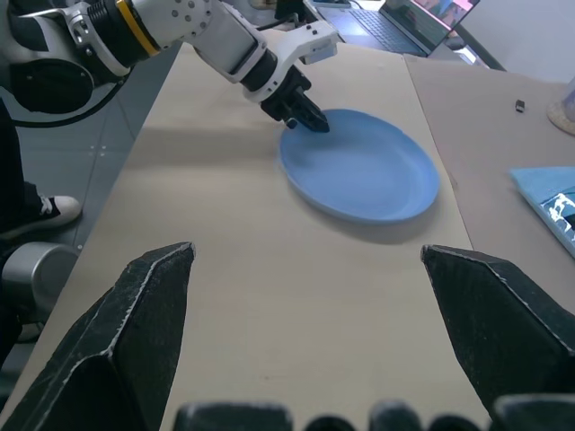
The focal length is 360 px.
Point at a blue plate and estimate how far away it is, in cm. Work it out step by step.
Position in the image: (360, 167)
Endpoints: (281, 138), (436, 197)
Span in the image = sqrt((436 - 281)^2 + (197 - 138)^2) = 166 px
Real span ≈ 19.2 cm
Depth = focal length * real span / span in the image = 360 * 19.2 / 166 = 41.6 cm
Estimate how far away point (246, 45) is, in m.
0.36
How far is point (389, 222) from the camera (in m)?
0.38
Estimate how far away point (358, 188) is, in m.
0.41
